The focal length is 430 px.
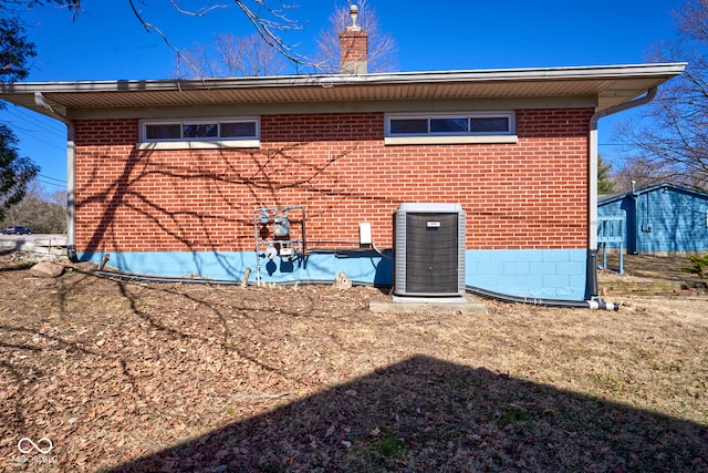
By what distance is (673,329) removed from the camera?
5.52 metres

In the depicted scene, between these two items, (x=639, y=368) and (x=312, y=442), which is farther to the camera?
(x=639, y=368)

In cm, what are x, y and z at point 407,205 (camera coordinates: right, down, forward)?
(73, -42, 586)

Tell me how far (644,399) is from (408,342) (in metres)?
2.13

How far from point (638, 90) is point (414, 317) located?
505cm

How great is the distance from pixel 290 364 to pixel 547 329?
3247 mm

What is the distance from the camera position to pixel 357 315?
221 inches

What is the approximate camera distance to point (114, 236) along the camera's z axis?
738cm

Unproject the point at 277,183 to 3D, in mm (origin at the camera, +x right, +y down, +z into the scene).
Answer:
(-1298, -896, 7273)

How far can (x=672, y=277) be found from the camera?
10.7 meters

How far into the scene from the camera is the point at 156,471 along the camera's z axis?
2500 mm

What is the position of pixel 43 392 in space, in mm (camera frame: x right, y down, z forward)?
(-2394, 1204, 3324)

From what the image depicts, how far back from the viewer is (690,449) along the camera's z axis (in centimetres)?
278

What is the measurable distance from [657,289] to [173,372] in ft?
28.1

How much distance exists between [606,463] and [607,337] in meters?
2.85

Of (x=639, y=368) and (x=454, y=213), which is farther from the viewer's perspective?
(x=454, y=213)

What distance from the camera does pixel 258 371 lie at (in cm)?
387

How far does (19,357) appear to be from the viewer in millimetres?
3809

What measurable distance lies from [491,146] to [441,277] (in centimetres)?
257

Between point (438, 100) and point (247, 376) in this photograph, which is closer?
point (247, 376)

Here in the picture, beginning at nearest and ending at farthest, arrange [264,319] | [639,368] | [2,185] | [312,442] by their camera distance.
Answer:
1. [312,442]
2. [639,368]
3. [264,319]
4. [2,185]

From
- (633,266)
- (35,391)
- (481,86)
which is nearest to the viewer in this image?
(35,391)

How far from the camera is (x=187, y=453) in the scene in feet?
8.84
